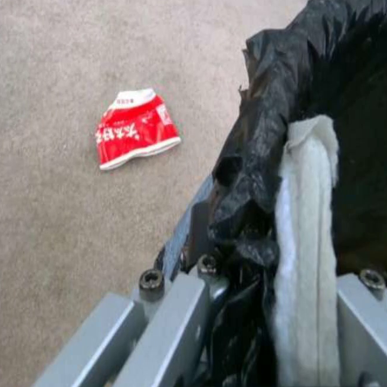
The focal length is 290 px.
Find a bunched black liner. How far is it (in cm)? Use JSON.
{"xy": [250, 182], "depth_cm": 9.1}
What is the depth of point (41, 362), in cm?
35.6
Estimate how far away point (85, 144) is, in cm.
53.8
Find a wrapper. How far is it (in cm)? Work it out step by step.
Pixel: (134, 129)
Edges: (95, 138), (168, 113)
Apparent span = sqrt((168 - 95)**2 + (138 - 113)**2) = 77 px
Physical span ~ 14.5 cm
Distance from the camera = focal length * physical span / apparent span = 290 * 14.5 / 77 = 54.6 cm
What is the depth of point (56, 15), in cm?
71.4
